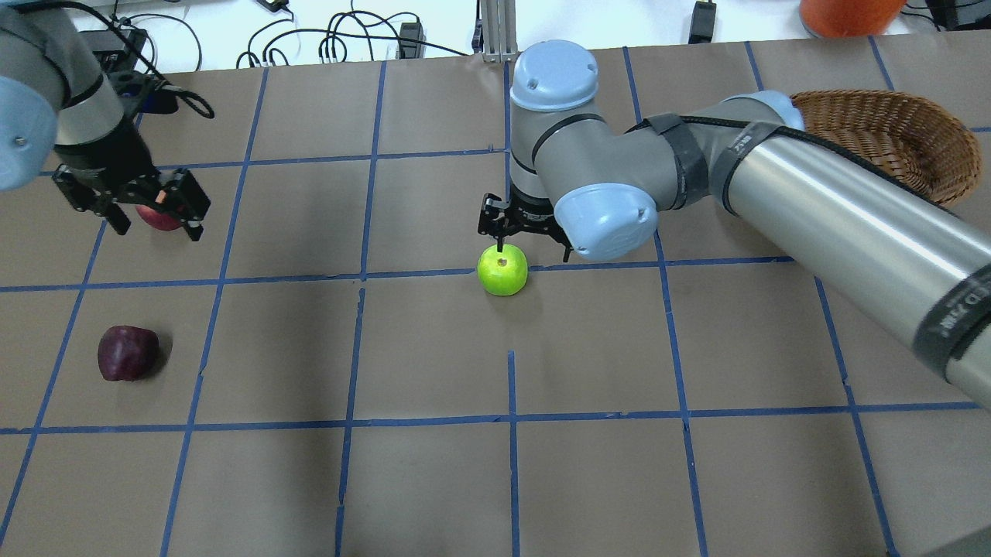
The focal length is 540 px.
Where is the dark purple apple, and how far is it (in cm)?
(126, 352), 79.0 cm
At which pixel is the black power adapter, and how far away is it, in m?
(702, 23), 1.157 m
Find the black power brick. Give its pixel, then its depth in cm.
(408, 49), 116.8 cm
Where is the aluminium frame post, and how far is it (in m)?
(499, 42), 1.026 m
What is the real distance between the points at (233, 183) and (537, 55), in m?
0.729
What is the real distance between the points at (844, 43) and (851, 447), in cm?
76.6
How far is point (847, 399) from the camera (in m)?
0.774
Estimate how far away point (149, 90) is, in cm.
57.1
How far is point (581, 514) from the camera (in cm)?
72.5
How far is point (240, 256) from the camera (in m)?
0.921
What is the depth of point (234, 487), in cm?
76.7
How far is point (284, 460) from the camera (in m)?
0.776
